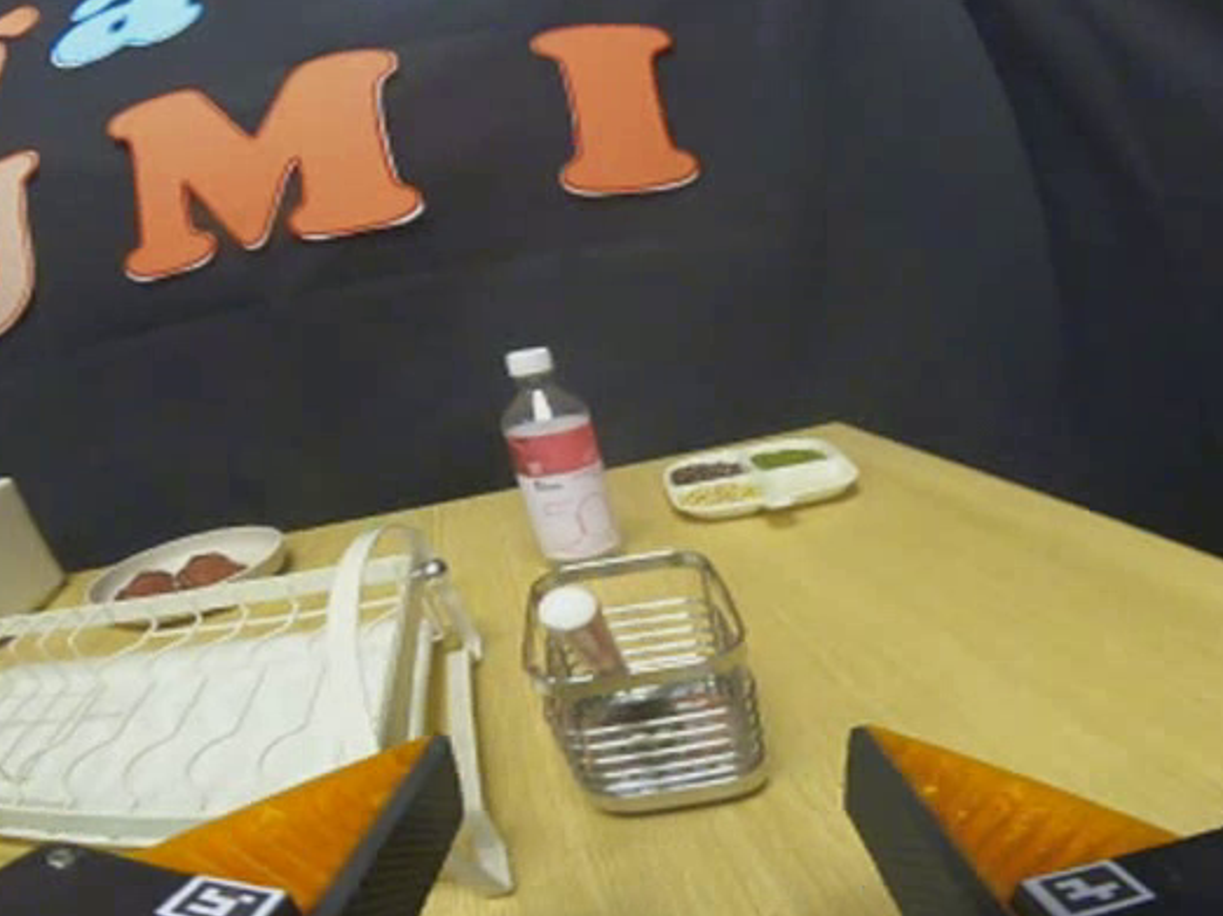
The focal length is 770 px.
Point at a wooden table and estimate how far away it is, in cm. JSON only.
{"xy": [1095, 666], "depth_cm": 29.6}
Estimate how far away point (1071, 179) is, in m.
0.758
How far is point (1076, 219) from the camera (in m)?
0.778
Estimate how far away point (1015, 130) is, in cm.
78.9
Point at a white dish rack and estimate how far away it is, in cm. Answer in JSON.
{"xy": [111, 713], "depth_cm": 38.5}
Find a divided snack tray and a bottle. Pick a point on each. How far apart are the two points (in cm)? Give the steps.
Divided snack tray: pixel (760, 479), depth ≈ 62.6 cm
Bottle: pixel (558, 460), depth ≈ 51.4 cm
Difference across the image ≈ 15.8 cm
Depth difference = 62.6 - 51.4 = 11.2 cm
Distance = √(difference across the image² + depth difference²) = √(15.8² + 11.2²) = 19.4 cm
